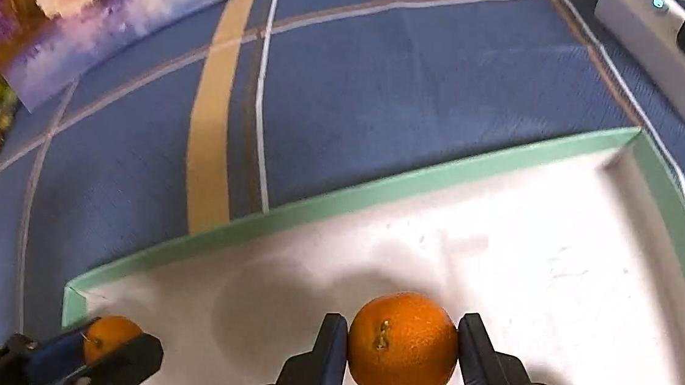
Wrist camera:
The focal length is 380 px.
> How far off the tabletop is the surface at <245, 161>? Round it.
Its height is 0 centimetres.
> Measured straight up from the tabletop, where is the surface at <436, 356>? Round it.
Its height is 4 centimetres.
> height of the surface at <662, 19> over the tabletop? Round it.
Its height is 3 centimetres.
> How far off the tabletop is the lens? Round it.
The camera is at 15 centimetres.
